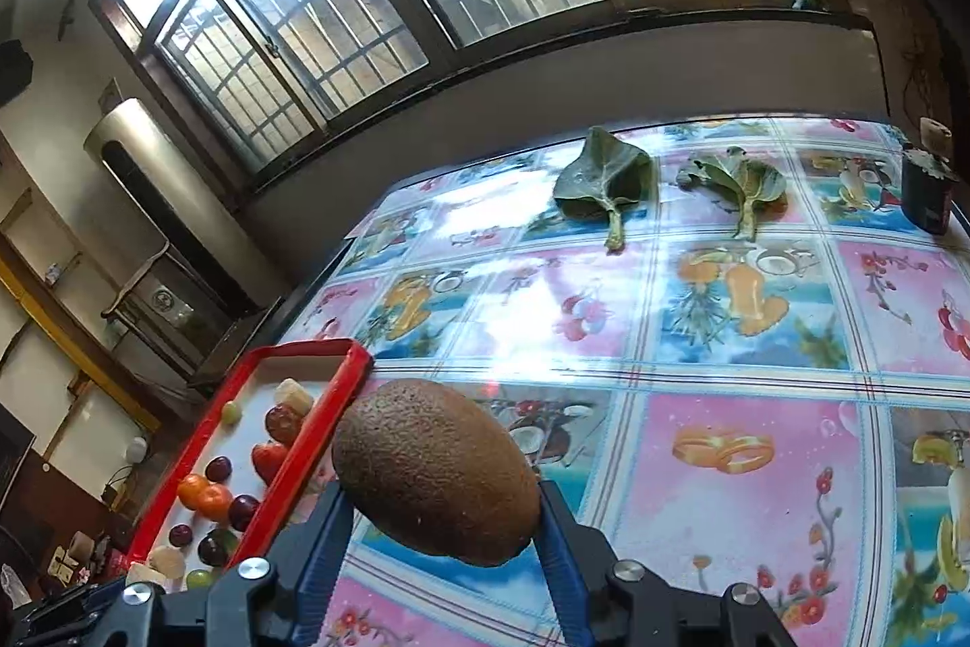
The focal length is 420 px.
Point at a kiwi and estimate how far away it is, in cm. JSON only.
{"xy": [423, 461], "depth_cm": 10.1}
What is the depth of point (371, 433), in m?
0.11
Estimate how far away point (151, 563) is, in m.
0.28
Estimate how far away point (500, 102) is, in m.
1.02
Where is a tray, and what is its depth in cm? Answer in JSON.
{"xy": [318, 370], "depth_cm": 38.6}
